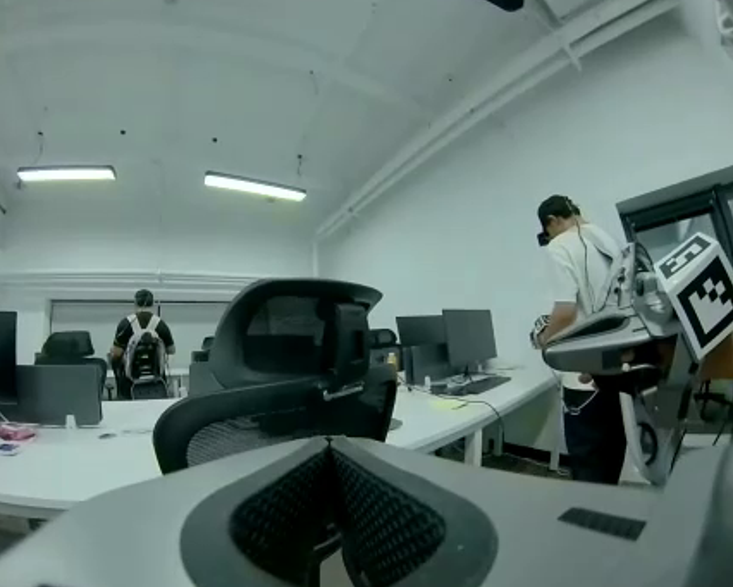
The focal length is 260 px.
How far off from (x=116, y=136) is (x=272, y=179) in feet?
7.018

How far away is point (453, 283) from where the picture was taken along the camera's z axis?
8.338ft

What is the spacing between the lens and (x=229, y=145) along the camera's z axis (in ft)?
8.830

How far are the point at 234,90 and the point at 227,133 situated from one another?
61.1cm

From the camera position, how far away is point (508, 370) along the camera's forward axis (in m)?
1.782

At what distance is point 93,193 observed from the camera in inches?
98.08

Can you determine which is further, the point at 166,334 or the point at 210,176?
the point at 210,176

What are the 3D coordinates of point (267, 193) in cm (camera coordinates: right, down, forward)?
(-113.7, -120.0, 283.1)

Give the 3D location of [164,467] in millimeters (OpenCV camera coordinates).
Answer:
(-243, 216, 221)

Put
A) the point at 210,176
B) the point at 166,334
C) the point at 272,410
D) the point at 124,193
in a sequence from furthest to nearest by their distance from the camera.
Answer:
the point at 124,193, the point at 210,176, the point at 166,334, the point at 272,410

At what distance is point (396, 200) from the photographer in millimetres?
3246

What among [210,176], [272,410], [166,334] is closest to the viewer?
[272,410]

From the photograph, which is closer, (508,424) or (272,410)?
(272,410)

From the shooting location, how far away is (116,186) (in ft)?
8.483

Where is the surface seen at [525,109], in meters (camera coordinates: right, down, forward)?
(1.459, -1.635, 1.943)

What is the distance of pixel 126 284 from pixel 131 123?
6.953 feet

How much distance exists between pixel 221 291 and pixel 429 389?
3.288 m

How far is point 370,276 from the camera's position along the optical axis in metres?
3.563

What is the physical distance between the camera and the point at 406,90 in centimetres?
232.9

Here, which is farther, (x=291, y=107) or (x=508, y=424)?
(x=291, y=107)

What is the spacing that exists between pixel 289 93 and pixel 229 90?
0.603m

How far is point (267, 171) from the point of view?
3290 millimetres

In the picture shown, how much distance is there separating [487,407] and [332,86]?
9.616 ft
